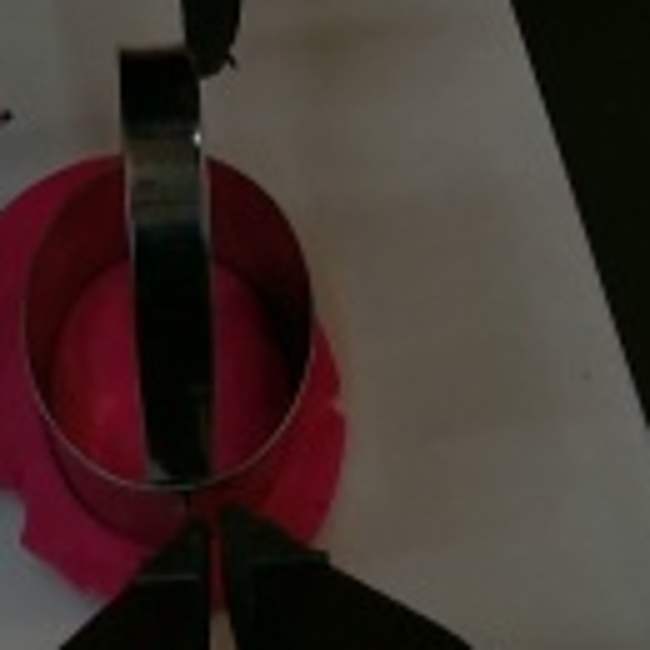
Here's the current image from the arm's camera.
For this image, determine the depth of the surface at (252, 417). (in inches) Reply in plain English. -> Maybe 6.6 inches.
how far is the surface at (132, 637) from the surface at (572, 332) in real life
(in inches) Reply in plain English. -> 5.5 inches or so.
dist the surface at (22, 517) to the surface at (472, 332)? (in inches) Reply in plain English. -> Roughly 4.4 inches.
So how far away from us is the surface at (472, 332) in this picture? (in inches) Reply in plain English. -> Maybe 7.7 inches.
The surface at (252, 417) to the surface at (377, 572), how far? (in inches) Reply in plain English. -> It comes to 1.5 inches.
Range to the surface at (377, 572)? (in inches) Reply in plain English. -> 6.8 inches or so.
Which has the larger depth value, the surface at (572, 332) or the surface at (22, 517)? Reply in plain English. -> The surface at (572, 332) is more distant.
